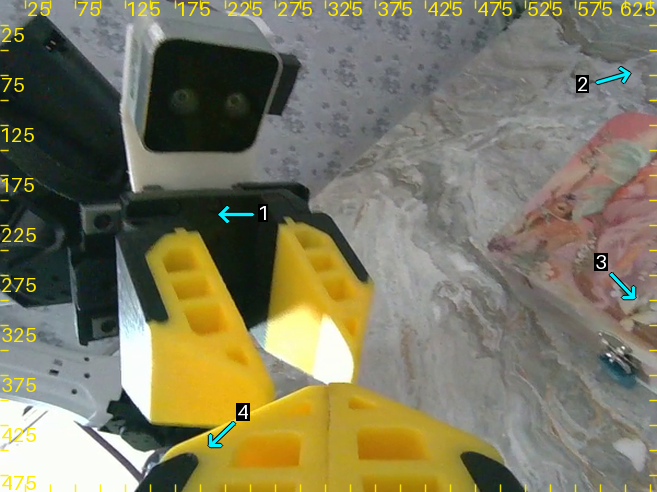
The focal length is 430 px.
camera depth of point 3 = 28.9 cm
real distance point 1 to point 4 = 10.1 cm
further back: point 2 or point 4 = point 2
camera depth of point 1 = 15.5 cm
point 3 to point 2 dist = 35.1 cm
